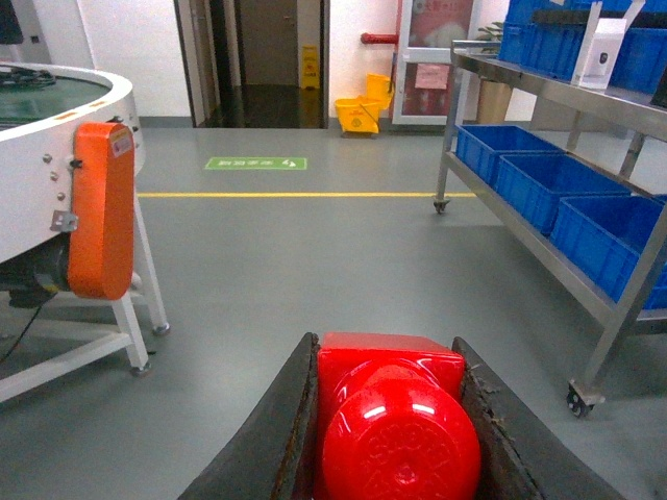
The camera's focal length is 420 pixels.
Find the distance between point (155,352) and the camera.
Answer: 151.9 centimeters from the camera.
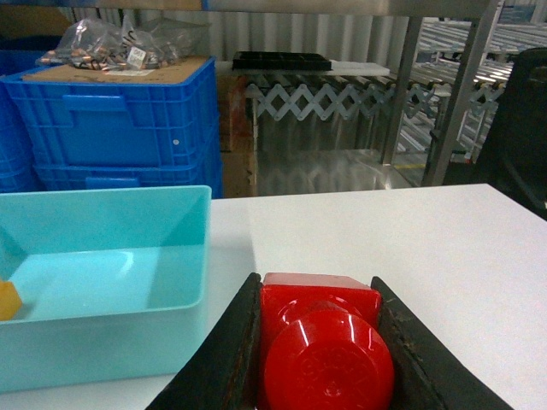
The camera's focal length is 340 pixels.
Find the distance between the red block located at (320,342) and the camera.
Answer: 6.8 centimeters from the camera.
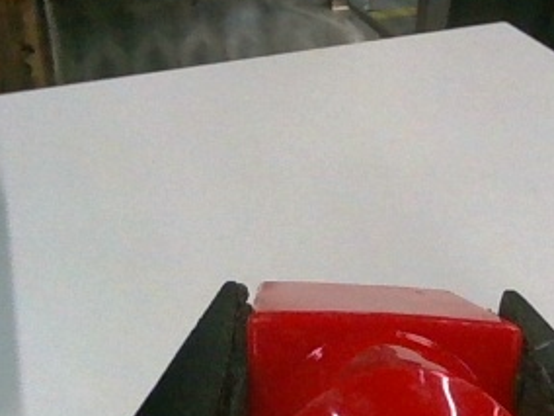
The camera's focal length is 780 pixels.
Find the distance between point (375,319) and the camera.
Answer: 8.9 centimeters from the camera.
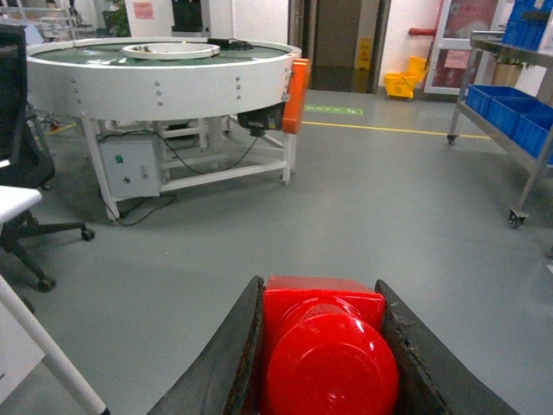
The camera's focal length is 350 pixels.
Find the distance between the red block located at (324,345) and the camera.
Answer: 6.6 centimeters from the camera.
